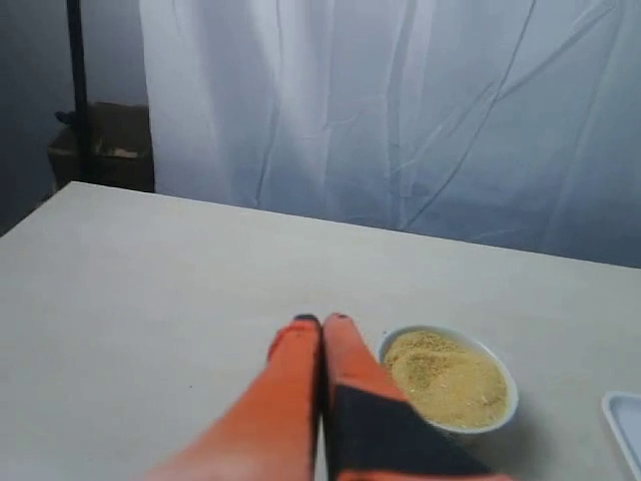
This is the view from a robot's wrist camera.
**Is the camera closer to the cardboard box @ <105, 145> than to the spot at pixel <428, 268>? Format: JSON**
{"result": false}

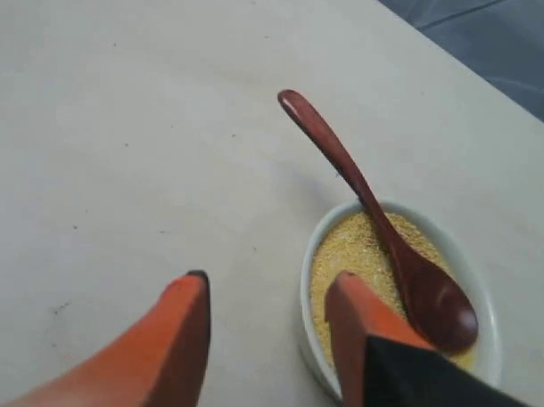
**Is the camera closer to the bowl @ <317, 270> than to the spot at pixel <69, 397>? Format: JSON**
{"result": false}

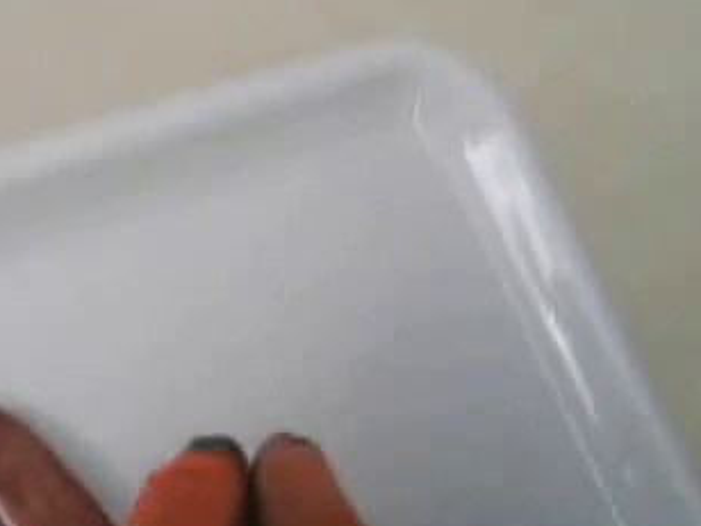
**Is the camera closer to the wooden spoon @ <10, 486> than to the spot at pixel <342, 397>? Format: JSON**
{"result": true}

